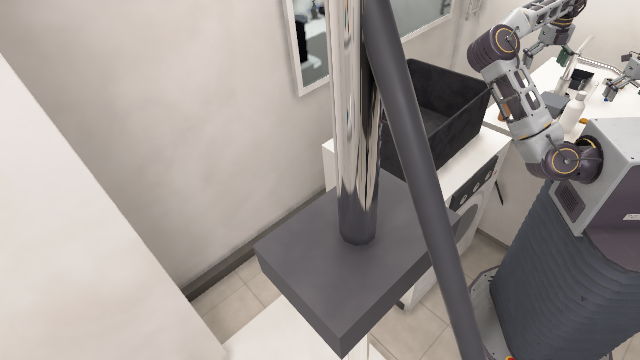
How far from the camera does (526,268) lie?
1294mm

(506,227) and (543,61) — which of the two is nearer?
(506,227)

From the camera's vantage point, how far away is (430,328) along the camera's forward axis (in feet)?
5.890

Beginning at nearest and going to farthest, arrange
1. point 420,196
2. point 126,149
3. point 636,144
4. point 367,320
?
point 420,196 → point 367,320 → point 636,144 → point 126,149

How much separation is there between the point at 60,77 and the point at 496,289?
1.952m

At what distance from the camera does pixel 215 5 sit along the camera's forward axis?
1350 mm

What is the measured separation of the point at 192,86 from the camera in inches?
57.01

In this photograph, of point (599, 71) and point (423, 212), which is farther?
point (599, 71)

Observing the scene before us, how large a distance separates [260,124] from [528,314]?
147.6 centimetres

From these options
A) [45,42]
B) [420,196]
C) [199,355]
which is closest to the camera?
[420,196]

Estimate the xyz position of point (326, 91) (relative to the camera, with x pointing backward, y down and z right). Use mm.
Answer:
(-2027, -534, 39)

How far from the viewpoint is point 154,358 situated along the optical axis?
1.343m

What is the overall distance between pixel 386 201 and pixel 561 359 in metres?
1.472

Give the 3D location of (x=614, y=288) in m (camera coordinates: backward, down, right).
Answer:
(-0.925, 0.299, 0.811)

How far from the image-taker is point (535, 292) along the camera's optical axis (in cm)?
122.8

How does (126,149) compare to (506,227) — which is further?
(506,227)

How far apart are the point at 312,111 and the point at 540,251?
4.434 ft

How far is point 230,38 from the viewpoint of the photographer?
1.459 meters

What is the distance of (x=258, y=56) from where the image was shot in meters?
1.595

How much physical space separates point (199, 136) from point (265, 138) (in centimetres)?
39.3

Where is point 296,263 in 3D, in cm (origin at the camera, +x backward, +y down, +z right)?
(-25.6, 6.3, -1.8)

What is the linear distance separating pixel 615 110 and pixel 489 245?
971 millimetres

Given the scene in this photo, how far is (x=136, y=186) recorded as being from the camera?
1497 millimetres
